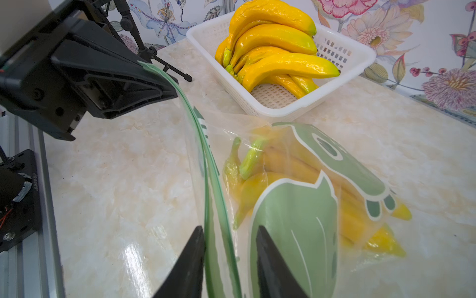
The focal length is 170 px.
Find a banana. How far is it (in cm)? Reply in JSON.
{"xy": [293, 63], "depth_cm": 30.2}
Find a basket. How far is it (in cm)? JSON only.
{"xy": [270, 102], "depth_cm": 40.1}
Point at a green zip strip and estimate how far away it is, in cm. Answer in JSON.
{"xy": [212, 268], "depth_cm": 8.7}
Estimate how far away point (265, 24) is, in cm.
36.0
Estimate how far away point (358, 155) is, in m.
0.314
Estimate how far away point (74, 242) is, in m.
0.270
